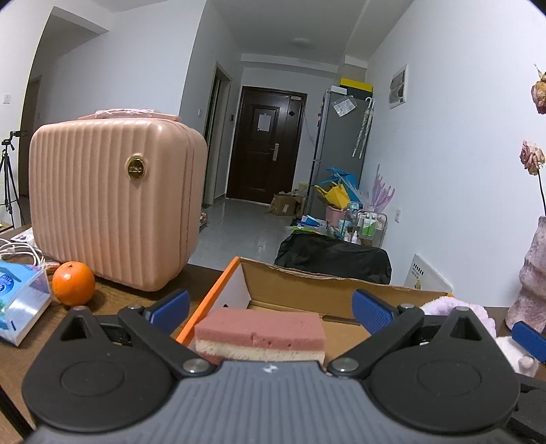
- For this image, determine the depth of the pink ribbed case at x=113, y=204. (Unit: m)
- Estimated at 0.28 m.
- which one closer to camera, the surface at x=218, y=151 or the surface at x=215, y=252?
- The surface at x=215, y=252 is closest.
- How far back is the surface at x=322, y=245 relative to the surface at x=71, y=329, as seen by the camera, in m?
- Approximately 1.05 m.
- Which one is farther, camera-wise: the surface at x=327, y=157 or the surface at x=293, y=92?
- That would be the surface at x=293, y=92.
- At what distance from the camera does the surface at x=163, y=50 appear, in m?
- Approximately 2.06 m.
